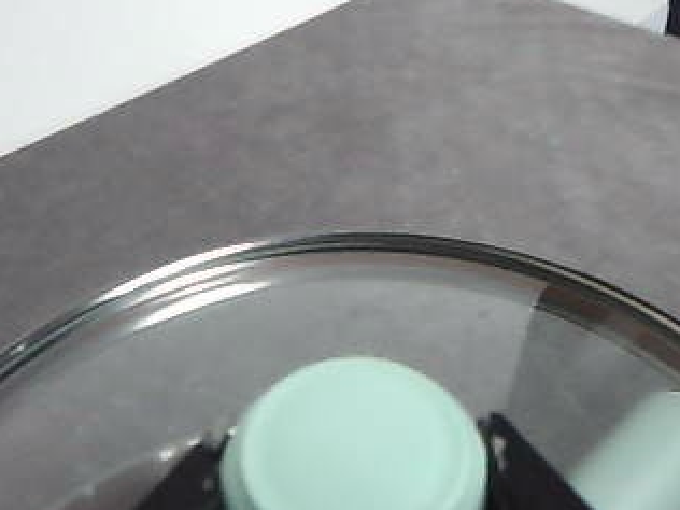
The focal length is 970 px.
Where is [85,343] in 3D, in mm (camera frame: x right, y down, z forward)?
(-46, 16, 179)

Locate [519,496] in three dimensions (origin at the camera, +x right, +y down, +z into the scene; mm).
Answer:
(18, 24, 98)

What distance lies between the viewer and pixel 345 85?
0.675 metres

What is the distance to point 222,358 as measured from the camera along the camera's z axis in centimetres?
18.4

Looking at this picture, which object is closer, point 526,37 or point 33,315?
point 33,315

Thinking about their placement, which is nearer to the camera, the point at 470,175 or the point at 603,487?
the point at 603,487

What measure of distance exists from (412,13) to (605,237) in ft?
0.997

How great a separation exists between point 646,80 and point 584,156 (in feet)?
0.403

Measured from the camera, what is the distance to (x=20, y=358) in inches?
6.82

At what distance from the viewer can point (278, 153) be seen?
0.600 meters

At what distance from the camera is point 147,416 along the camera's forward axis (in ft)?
0.573

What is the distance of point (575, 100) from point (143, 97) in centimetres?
29.5

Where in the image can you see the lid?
(362, 351)

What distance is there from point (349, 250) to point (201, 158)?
0.409m

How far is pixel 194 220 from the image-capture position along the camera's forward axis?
541 millimetres

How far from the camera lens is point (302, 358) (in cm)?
18.6

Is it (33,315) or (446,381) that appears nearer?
(446,381)

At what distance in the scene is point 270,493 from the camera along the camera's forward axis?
0.105 metres
